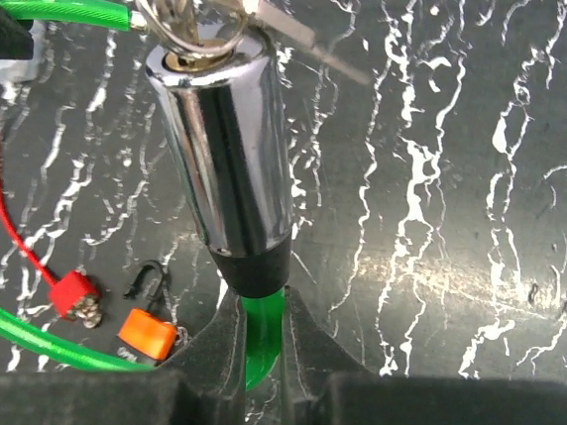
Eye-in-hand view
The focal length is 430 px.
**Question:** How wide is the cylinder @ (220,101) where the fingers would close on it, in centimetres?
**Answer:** 2.3 centimetres.

